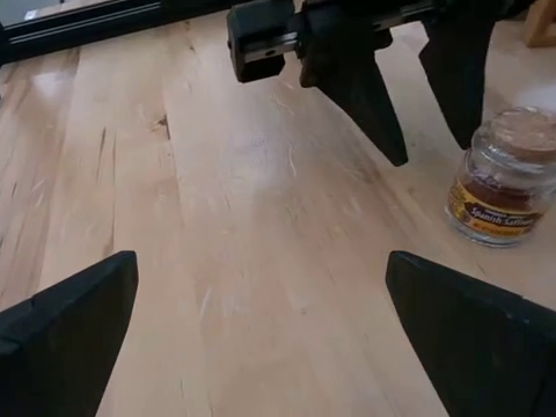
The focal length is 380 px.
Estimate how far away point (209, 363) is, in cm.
16.9
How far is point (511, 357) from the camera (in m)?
0.066
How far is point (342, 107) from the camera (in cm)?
21.9
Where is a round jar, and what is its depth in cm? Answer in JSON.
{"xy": [522, 156], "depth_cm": 15.9}
